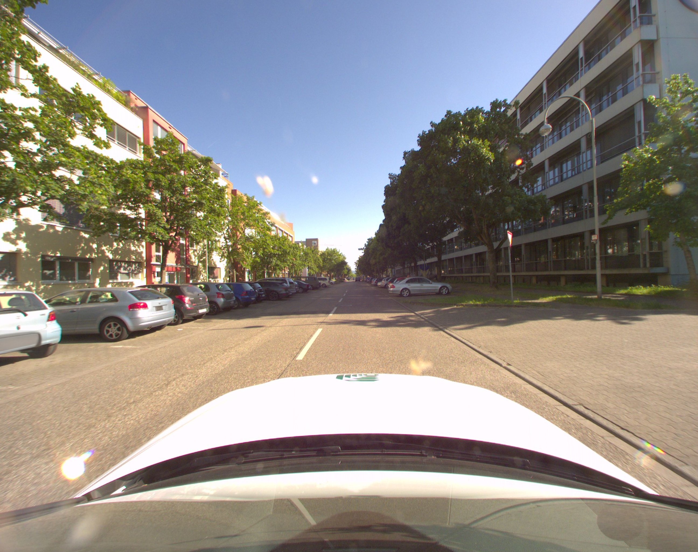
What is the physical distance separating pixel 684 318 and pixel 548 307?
3.07 m

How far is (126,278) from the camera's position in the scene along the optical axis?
20156 mm

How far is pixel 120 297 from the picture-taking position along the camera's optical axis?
7.16m

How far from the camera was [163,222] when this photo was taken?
15.3 m

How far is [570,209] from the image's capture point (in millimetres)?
24660

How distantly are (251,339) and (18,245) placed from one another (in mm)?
16516

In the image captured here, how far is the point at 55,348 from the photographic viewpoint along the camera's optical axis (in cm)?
571

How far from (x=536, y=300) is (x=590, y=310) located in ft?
11.5

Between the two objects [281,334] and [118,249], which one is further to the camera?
[118,249]

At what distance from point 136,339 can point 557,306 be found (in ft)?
45.0

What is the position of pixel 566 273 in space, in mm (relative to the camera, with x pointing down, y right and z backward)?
(-92, 17629, -21702)

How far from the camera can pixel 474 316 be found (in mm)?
8984

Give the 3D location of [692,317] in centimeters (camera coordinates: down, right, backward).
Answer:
(108, 866, -669)

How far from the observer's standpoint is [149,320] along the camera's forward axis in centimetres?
732

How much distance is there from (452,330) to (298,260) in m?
43.6

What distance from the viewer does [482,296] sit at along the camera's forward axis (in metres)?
14.7

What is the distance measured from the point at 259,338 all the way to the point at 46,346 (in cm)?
435

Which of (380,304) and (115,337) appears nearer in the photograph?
(115,337)

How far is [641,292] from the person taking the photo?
11823mm

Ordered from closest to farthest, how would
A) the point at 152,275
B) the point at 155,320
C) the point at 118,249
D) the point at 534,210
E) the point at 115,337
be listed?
the point at 115,337 < the point at 155,320 < the point at 534,210 < the point at 118,249 < the point at 152,275

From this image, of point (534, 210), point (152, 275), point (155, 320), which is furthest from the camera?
point (152, 275)

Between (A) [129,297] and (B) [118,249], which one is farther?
(B) [118,249]

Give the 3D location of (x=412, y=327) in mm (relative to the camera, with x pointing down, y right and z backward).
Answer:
(1588, 1783, -7920)
